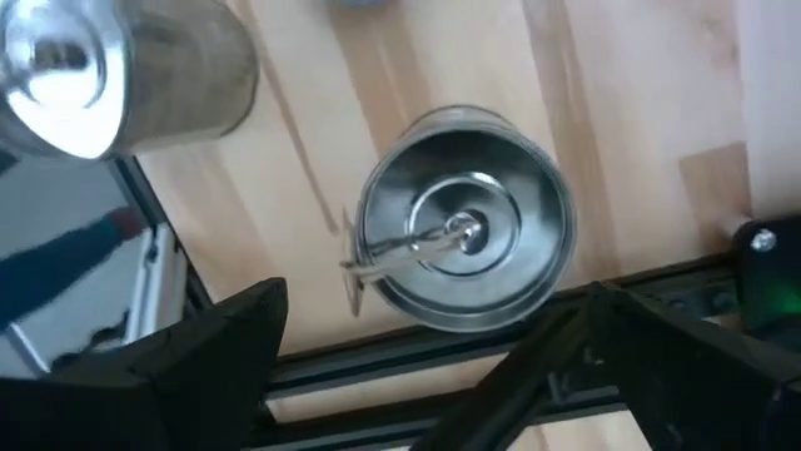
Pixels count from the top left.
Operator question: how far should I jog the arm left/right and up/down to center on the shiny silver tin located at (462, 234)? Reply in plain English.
The alignment correction needed for the shiny silver tin located at (462, 234) in the end effector's frame is 1.1 centimetres right and 0.4 centimetres up.
